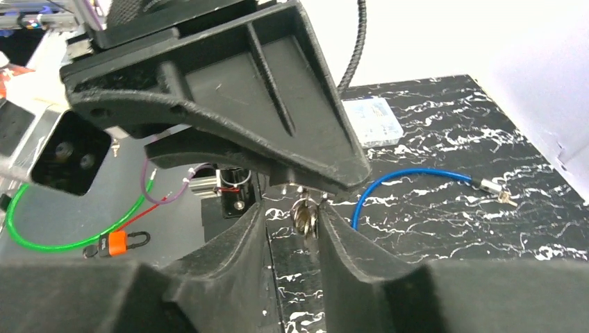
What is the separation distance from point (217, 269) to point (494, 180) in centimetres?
78.4

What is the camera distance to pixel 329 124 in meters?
0.127

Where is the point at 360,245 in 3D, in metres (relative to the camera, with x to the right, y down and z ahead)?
(0.020, 0.023, 0.091)

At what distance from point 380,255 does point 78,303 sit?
7.0 cm

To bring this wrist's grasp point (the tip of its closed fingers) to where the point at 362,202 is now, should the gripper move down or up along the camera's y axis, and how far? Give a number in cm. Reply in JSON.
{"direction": "down", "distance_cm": 5.0}

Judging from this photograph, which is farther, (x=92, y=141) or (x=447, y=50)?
(x=447, y=50)

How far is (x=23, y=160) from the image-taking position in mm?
137

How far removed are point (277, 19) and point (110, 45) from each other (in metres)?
0.069

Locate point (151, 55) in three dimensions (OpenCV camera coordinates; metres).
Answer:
(-0.056, -0.044, 0.116)

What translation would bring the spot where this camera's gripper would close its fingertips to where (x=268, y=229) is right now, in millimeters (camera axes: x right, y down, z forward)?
(-51, 100, 448)

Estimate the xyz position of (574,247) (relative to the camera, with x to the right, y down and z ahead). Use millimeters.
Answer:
(557, 155, 594)

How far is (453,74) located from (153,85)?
1.021 metres

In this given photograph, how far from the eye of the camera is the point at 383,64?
88.3 cm

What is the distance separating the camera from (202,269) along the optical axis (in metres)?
0.069

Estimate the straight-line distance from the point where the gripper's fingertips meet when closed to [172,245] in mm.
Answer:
494

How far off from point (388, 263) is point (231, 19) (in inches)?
4.70

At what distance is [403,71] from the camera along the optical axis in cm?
91.2

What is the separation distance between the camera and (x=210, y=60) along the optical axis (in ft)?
0.421

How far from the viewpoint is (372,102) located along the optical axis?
0.778 m

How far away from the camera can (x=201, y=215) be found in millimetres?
609

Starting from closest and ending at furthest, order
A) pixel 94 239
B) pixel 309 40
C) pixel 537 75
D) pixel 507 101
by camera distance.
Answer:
pixel 309 40 → pixel 94 239 → pixel 537 75 → pixel 507 101

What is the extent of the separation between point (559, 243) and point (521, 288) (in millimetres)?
772

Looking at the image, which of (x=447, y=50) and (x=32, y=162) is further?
(x=447, y=50)

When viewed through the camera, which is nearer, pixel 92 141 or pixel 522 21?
pixel 92 141

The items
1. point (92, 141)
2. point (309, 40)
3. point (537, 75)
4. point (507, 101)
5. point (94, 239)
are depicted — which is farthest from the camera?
point (507, 101)

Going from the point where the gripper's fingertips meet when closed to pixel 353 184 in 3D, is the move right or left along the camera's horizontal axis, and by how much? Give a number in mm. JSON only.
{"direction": "right", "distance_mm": 25}

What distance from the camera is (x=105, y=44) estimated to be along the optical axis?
0.121 m
